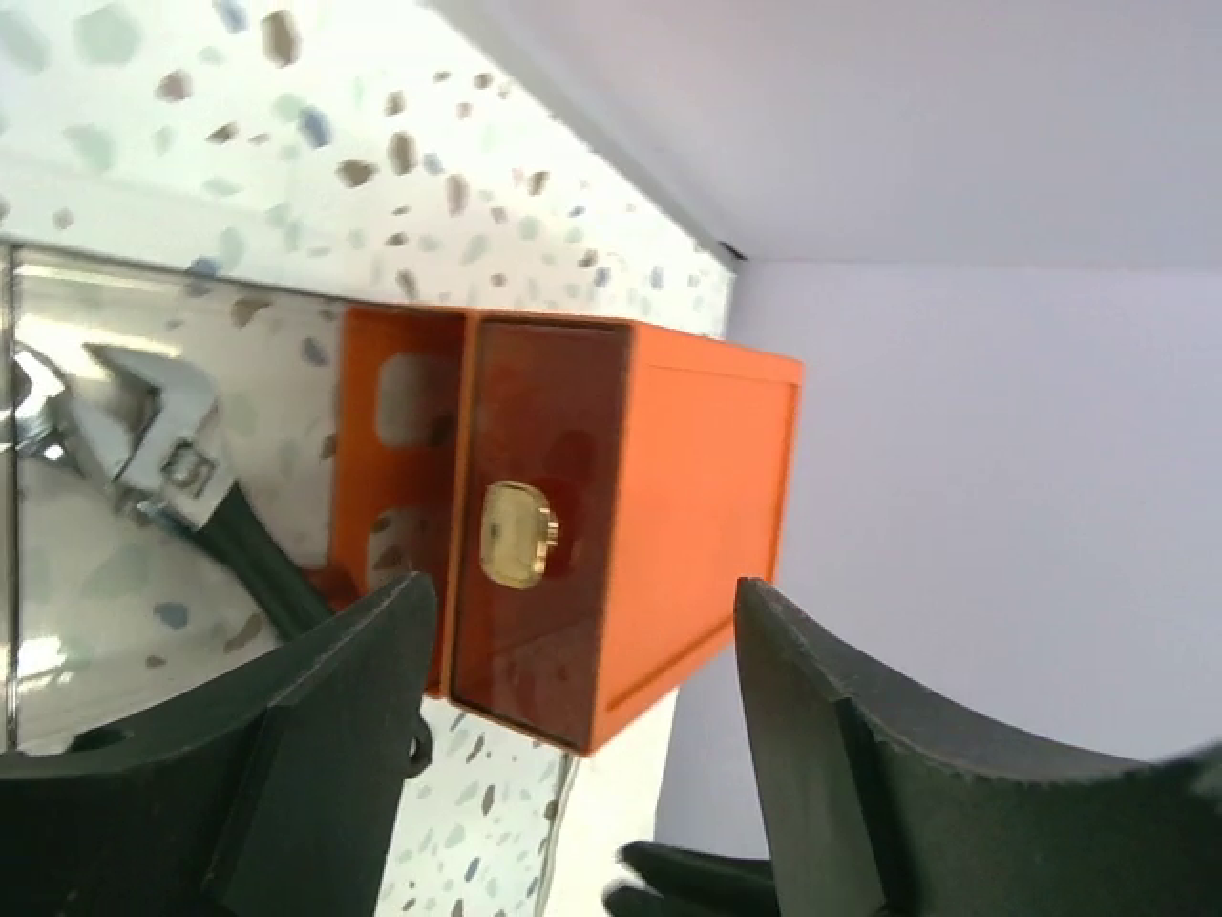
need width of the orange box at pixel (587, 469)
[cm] I'd put it at 16.1 cm.
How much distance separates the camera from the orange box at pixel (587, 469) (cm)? 27.3 cm or so.
